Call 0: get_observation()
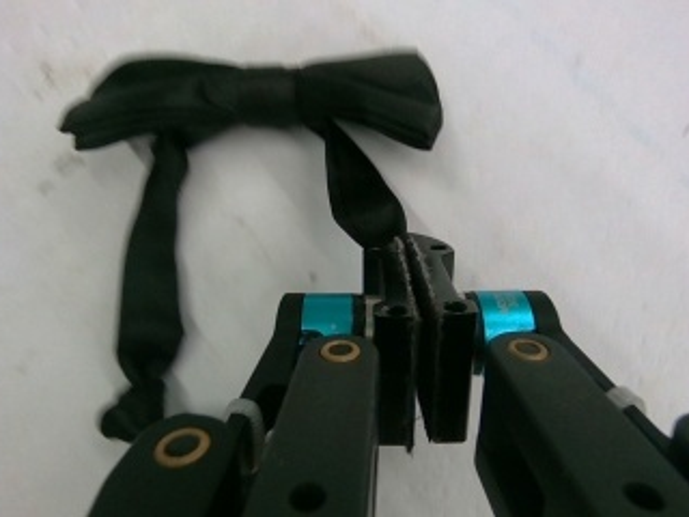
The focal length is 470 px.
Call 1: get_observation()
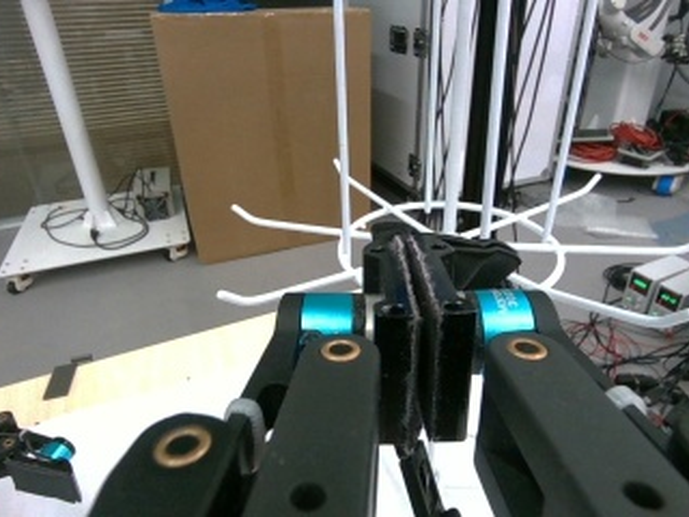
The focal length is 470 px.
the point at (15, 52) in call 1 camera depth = 77 inches
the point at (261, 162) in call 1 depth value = 71 inches
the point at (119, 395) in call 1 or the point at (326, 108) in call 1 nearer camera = the point at (119, 395) in call 1
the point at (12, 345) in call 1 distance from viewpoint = 58 inches
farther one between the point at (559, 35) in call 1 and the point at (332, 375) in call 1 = the point at (559, 35) in call 1
